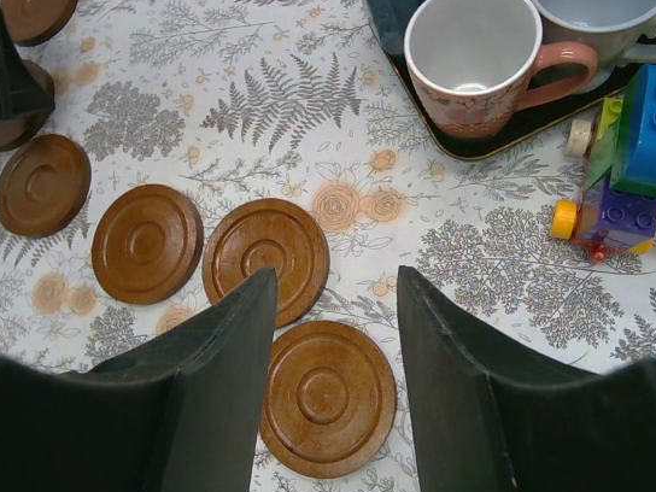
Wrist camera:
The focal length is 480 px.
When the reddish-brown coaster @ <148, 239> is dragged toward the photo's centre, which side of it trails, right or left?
left
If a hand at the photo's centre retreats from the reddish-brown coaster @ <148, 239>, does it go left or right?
right
